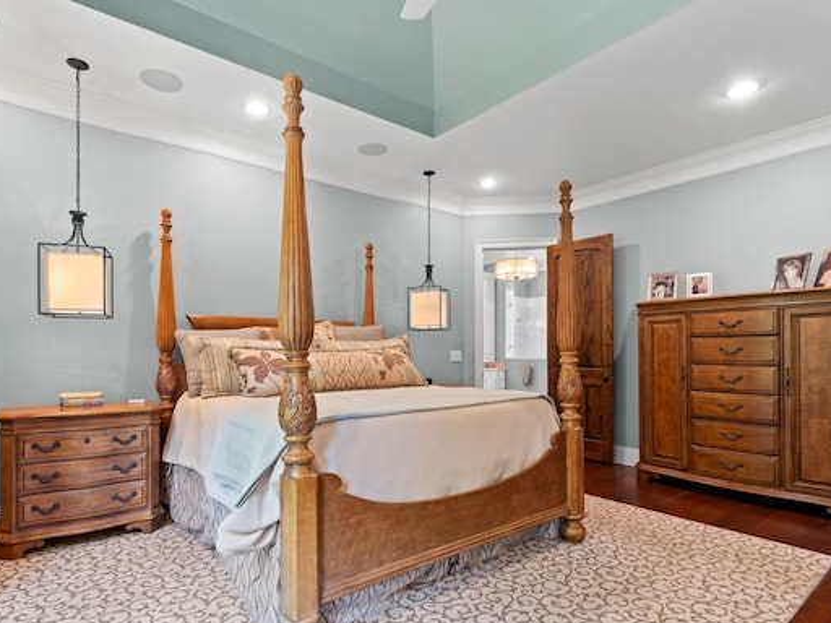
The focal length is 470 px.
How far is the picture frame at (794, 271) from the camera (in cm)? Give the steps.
Edge pixels: (772, 288), (812, 253)
Actual size ≈ 38.3 cm
Size in the image = √((812 − 772)² + (288 − 253)²) = 53 px
Distance from the camera = focal length × actual size ÷ size in the image = 470 × 38.3 ÷ 53 = 339.6 cm
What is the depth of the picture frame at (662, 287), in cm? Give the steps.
Edge pixels: (647, 286), (677, 286)
Actual size ≈ 26.8 cm
Size in the image = 677 − 647 = 30 px
Distance from the camera = focal length × actual size ÷ size in the image = 470 × 26.8 ÷ 30 = 419.9 cm
